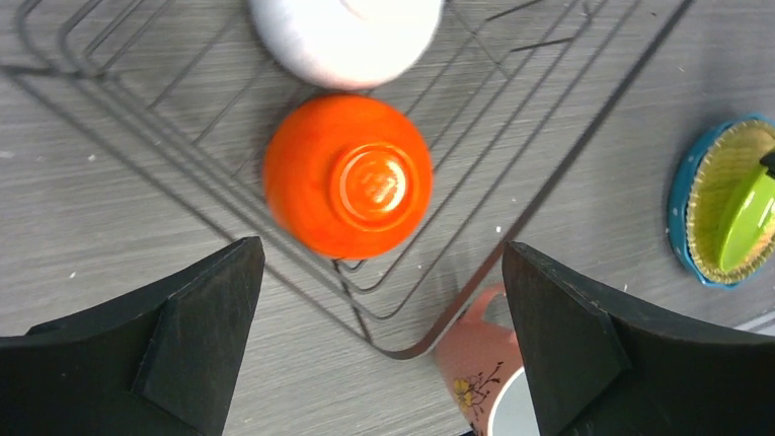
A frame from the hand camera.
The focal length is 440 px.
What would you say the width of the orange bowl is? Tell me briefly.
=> About 0.103m.
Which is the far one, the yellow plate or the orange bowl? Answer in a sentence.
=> The yellow plate, it's more distant.
